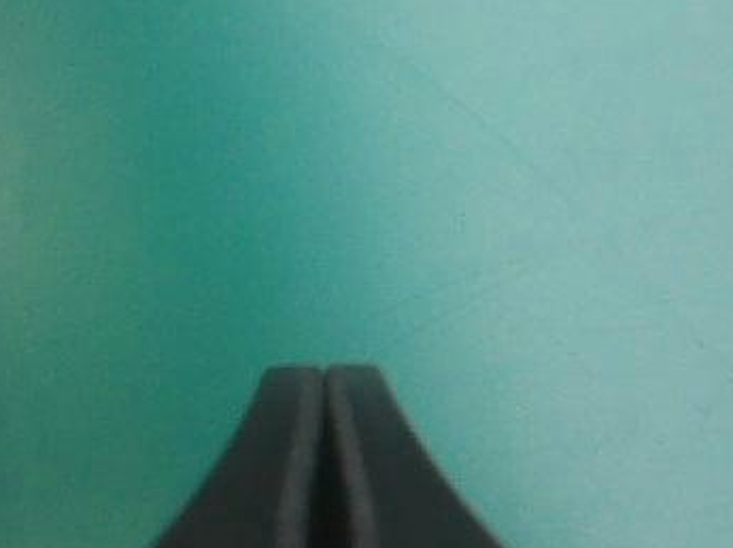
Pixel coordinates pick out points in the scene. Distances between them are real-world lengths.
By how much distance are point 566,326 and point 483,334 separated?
3.0cm

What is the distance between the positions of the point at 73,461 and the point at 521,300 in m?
0.180

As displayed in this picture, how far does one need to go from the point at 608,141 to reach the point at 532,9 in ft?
0.214

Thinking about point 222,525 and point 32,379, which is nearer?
point 222,525

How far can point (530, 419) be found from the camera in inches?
15.29

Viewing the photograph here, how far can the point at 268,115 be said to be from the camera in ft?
1.415

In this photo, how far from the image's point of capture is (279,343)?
408 millimetres

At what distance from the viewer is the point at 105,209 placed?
428mm

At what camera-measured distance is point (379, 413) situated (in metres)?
0.105

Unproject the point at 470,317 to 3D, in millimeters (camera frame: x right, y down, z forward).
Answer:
(39, 16, 401)

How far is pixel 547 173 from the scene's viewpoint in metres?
0.414

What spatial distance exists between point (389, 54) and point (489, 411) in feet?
0.495

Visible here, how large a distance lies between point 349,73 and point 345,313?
102 mm

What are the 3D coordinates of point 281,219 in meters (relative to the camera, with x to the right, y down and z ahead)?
(-0.034, -0.022, 0.420)

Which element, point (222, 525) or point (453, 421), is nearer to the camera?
point (222, 525)

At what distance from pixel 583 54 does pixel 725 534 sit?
0.610 ft

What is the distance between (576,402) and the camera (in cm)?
38.8

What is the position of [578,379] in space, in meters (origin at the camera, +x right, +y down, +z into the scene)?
(0.076, 0.037, 0.390)

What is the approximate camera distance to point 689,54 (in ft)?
1.377

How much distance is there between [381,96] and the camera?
42.8 centimetres

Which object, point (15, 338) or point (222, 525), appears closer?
point (222, 525)
